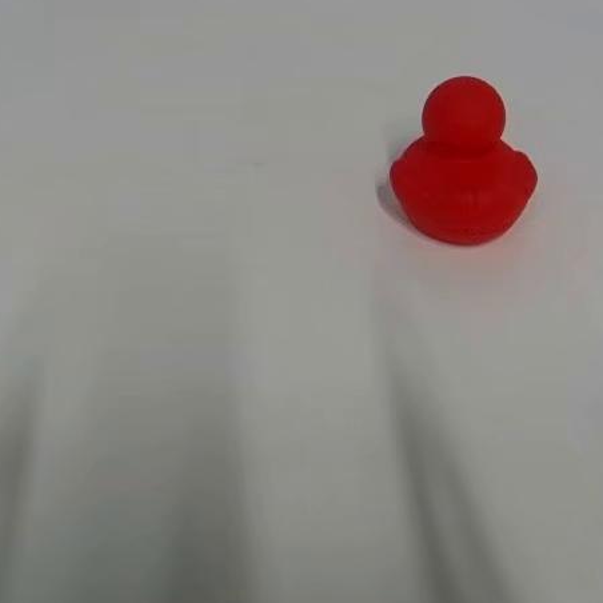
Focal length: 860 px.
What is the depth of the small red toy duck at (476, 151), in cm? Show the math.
Physical size ≈ 4.8 cm
Endpoints: (431, 237), (502, 104)
Size in the image = √((502 - 431)² + (237 - 104)²) = 151 px
Depth = focal length · physical size / size in the image = 860 · 4.8 / 151 = 27.3 cm
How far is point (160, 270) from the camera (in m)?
0.279
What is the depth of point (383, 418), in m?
0.228
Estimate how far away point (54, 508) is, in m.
0.214
